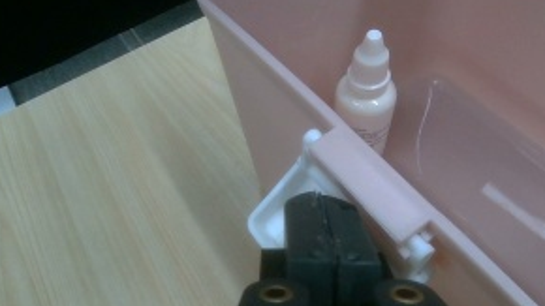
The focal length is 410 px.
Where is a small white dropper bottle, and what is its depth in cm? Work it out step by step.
Pixel: (367, 89)
Opposite edges: (338, 83), (395, 95)
Apparent size = √((395 - 338)² + (95 - 83)²) = 58 px
True size ≈ 2.8 cm
Depth = focal length × true size / apparent size = 410 × 2.8 / 58 = 19.8 cm
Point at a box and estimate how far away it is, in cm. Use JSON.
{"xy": [525, 173], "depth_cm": 22.9}
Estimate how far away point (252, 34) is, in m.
0.172
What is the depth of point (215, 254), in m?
0.225
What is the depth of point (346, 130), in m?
0.097
